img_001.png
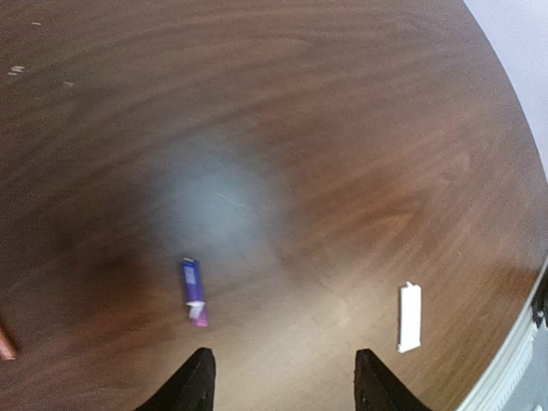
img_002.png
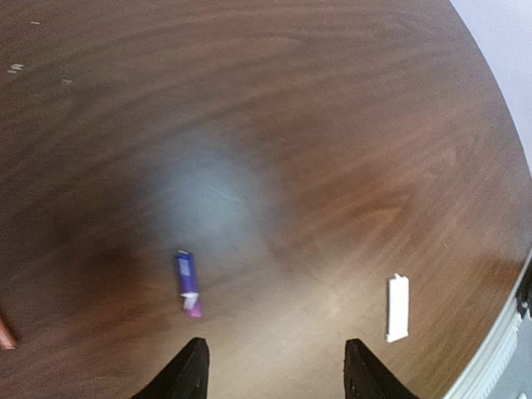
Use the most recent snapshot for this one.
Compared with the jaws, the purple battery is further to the left in the image.
